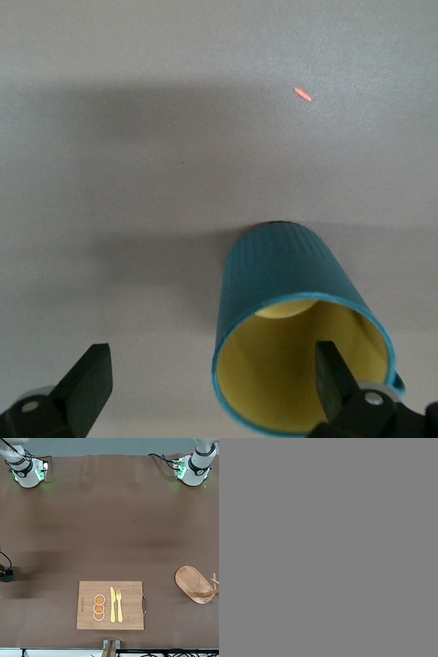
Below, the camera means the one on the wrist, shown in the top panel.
* **measured depth of the cup @ 293,319:** 9.5 inches
* **distance between the spot at 432,40 and the cup @ 293,319:** 7.5 inches
* **distance between the spot at 250,231 and the spot at 80,192:** 4.4 inches
* **line length the spot at 379,125 to the spot at 411,368:** 7.3 inches
